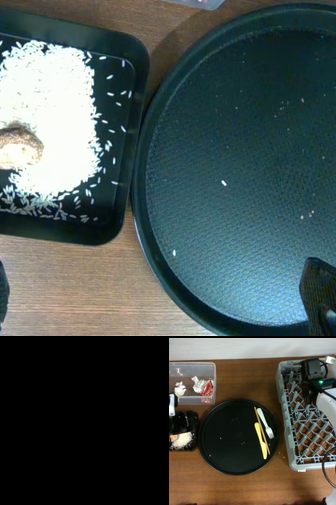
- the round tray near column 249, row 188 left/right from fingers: 10 cm right
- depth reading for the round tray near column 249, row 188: 33 cm
